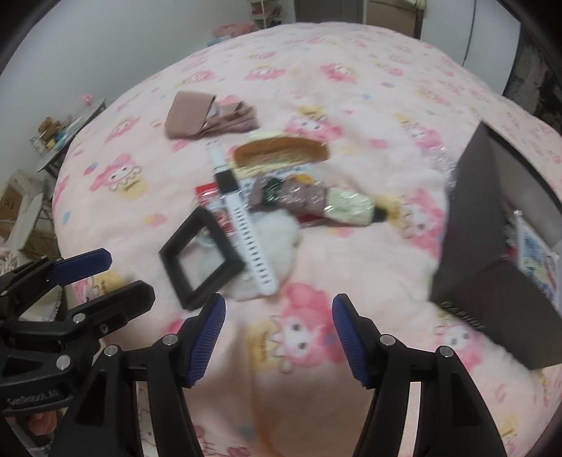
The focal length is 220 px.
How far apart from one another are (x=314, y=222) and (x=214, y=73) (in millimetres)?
447

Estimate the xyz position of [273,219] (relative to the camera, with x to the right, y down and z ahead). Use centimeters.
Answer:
(-0.3, -1.9, 19.0)

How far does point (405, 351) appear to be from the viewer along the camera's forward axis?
0.07 m

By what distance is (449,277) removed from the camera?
0.502ft

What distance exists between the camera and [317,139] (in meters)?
0.27

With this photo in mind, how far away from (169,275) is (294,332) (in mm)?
125

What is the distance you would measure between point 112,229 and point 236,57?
0.55 meters

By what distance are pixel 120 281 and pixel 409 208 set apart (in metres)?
0.31

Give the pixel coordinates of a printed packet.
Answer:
(537,260)

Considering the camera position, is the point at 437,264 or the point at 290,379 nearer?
the point at 290,379

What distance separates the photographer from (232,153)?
26.9 cm

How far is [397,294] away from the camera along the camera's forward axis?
0.540ft

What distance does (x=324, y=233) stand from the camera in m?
0.21

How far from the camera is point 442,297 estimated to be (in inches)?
6.20

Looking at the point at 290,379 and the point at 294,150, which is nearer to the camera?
the point at 290,379

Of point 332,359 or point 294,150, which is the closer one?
point 332,359

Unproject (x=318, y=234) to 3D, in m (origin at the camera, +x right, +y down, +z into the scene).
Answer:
(0.039, -0.006, 0.207)

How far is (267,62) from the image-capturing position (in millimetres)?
385
